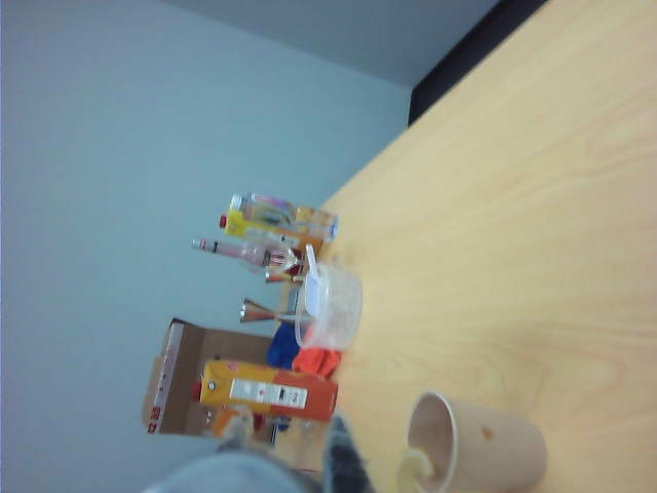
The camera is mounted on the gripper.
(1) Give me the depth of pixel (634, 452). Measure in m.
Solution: 0.31 m.
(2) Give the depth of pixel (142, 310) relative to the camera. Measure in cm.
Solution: 177 cm.
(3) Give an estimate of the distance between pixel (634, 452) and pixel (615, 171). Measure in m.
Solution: 0.21 m.
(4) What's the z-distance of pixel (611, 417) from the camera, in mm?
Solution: 330 mm.
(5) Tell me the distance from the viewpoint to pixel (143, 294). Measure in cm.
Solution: 179 cm.
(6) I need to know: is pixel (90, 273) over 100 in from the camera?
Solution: No.
